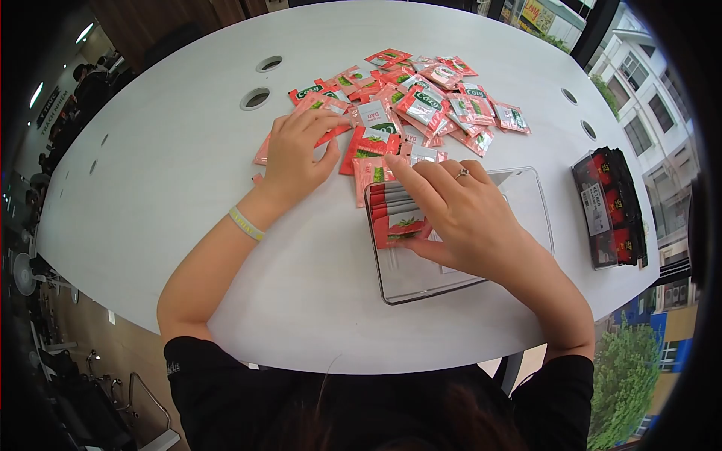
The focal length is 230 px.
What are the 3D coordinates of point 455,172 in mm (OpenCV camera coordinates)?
(90, -53, 188)

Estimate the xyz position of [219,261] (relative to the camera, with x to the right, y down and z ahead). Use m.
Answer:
(-0.158, 0.034, 0.235)

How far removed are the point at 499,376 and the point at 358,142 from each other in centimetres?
59.6

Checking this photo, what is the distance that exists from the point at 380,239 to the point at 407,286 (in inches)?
2.64

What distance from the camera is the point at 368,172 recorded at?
0.289 meters

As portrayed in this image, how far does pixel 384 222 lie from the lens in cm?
21.0

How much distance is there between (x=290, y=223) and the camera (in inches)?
11.17

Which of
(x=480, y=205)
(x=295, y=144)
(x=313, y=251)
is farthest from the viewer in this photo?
(x=313, y=251)

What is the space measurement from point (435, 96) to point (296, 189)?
266 mm

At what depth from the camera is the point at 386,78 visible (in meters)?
0.334

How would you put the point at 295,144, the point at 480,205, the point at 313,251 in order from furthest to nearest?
the point at 313,251 → the point at 295,144 → the point at 480,205

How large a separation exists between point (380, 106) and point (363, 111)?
0.026m

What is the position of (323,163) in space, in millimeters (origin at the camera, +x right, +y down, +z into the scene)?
(-37, -79, 259)

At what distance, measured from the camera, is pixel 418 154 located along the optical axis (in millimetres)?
292

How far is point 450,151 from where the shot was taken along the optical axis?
0.302 metres

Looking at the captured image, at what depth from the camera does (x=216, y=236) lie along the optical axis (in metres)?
0.236

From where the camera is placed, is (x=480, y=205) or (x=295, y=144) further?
(x=295, y=144)

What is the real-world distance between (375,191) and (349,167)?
107mm

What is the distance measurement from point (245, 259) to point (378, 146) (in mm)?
228

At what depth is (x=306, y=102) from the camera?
0.322 m

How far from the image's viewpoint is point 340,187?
0.296 metres
